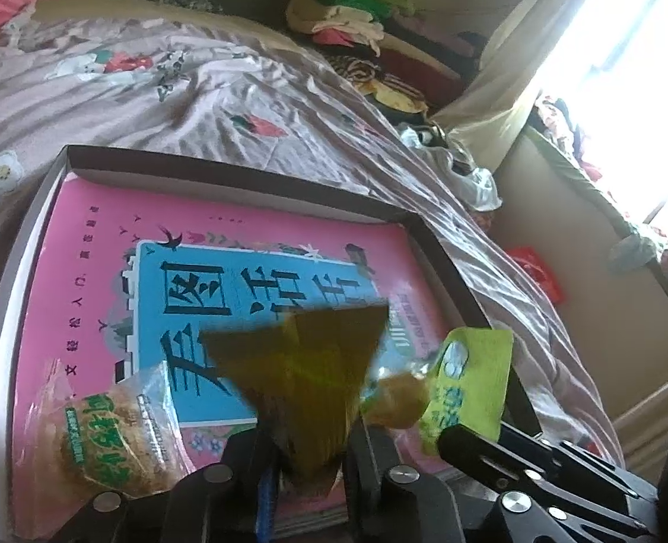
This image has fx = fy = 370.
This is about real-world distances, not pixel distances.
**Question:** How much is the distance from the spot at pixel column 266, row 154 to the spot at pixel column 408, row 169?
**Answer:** 25.9 cm

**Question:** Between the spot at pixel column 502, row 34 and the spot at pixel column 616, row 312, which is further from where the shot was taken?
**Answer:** the spot at pixel column 502, row 34

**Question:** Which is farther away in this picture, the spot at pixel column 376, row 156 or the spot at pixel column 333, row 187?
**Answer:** the spot at pixel column 376, row 156

